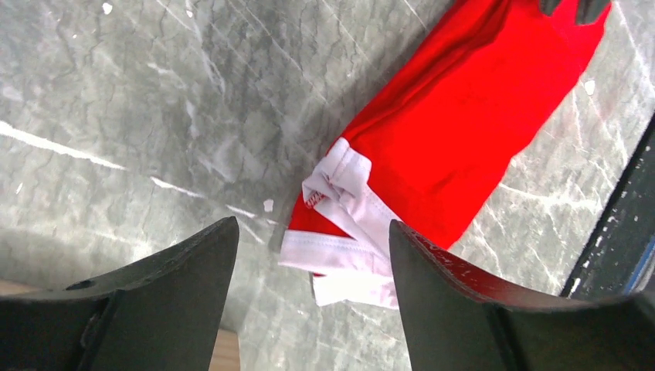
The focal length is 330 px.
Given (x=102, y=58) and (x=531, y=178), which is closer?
(x=102, y=58)

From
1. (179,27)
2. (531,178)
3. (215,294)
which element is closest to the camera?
(215,294)

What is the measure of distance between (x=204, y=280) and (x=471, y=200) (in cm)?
16.7

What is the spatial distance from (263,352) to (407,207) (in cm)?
12.9

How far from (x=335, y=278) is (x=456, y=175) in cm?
9.8

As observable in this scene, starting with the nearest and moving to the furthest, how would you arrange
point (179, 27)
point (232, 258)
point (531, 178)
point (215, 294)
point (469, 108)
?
1. point (215, 294)
2. point (232, 258)
3. point (179, 27)
4. point (469, 108)
5. point (531, 178)

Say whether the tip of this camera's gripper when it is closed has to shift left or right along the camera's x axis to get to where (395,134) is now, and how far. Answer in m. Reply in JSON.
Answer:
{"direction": "right", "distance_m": 0.042}

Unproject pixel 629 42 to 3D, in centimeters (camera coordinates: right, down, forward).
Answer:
(22.2, -10.6, 24.2)

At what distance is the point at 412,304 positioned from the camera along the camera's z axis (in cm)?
11.0

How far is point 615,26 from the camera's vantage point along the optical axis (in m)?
0.23

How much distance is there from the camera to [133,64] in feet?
0.53

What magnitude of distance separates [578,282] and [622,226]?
2.37 inches

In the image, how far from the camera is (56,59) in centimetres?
15.1

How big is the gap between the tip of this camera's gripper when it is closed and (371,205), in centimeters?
4.7

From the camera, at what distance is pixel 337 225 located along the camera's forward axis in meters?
0.19

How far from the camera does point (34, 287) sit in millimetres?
167

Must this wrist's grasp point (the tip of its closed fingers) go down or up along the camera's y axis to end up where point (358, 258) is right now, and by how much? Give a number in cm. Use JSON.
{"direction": "down", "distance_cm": 2.4}

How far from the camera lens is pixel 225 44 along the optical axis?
6.66 inches

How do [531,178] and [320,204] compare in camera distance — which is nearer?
[320,204]

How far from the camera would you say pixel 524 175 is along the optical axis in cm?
24.0

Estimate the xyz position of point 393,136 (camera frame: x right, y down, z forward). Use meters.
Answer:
(0.035, -0.027, 0.176)

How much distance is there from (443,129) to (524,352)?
0.496 feet

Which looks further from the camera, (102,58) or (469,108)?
(469,108)

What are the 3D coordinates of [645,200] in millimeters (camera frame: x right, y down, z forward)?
(270, 11, 280)

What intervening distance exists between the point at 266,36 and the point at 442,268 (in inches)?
5.74

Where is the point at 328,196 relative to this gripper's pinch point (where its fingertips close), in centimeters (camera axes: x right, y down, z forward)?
(0.7, -1.3, 3.0)

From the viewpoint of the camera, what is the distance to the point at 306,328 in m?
0.21
